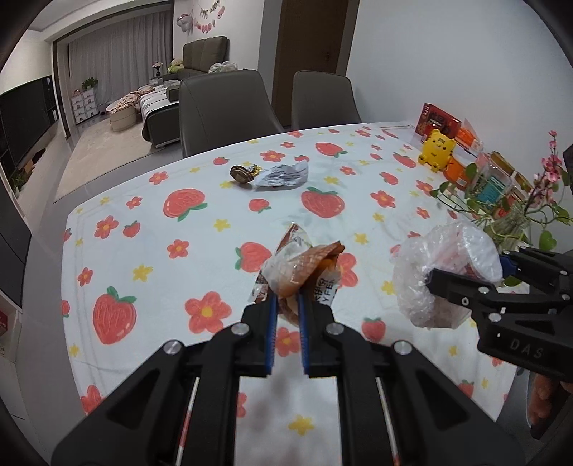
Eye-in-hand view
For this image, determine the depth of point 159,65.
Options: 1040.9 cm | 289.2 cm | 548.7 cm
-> 289.2 cm
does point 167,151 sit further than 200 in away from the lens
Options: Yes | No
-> No
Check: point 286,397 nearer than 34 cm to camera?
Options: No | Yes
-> Yes
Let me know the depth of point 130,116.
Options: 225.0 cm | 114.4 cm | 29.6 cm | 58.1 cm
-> 225.0 cm
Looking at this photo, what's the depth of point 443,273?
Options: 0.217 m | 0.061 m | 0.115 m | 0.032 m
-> 0.115 m
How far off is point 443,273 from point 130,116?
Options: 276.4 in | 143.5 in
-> 143.5 in
